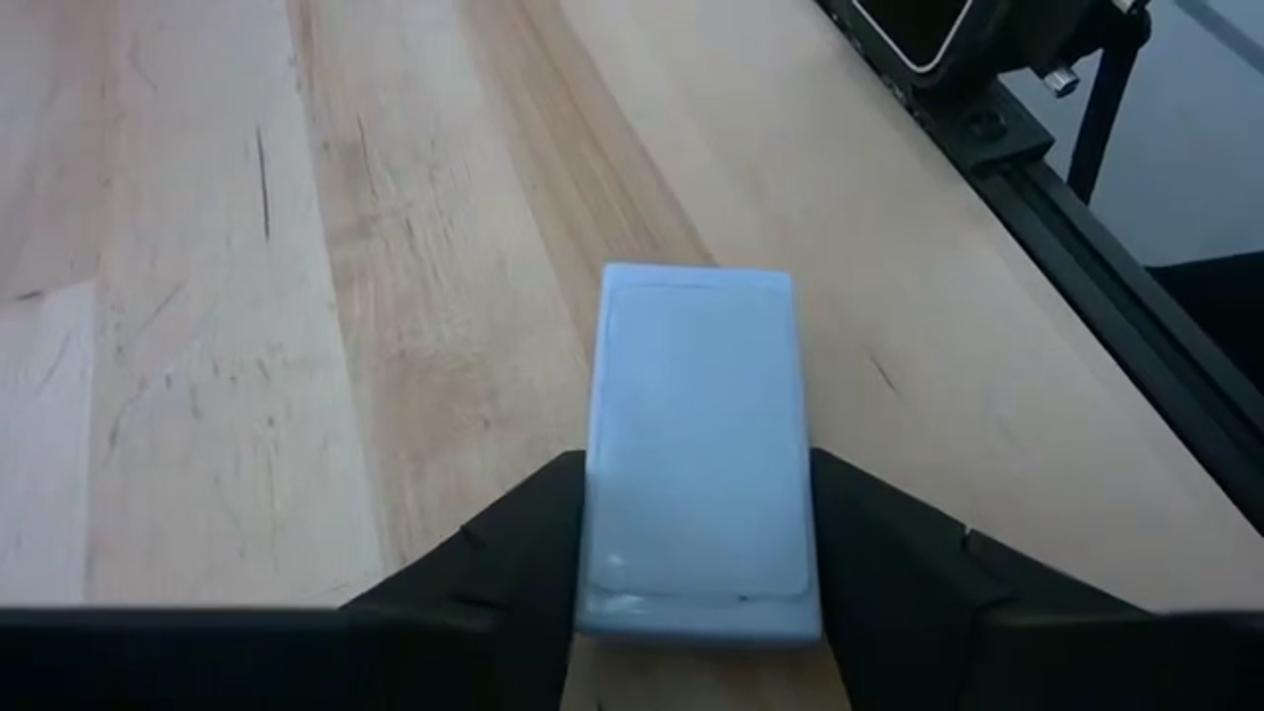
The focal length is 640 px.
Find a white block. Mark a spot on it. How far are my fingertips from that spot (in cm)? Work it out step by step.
Where the fingertips would meet: at (696, 473), depth ≈ 11.0 cm
White block: at (700, 550), depth ≈ 9.1 cm
Ahead = object depth - fingertip depth = 9.1 - 11.0 = -1.9 cm
Right of the fingertips ≈ -0.1 cm
Down from the fingertips ≈ 0.8 cm
Straight-line distance = sqrt(ahead^2 + right^2 + down^2) = sqrt((-1.9)^2 + (-0.1)^2 + 0.8^2) = 2.1 cm
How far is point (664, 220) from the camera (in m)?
0.14
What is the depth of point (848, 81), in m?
0.16
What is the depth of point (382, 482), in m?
0.11
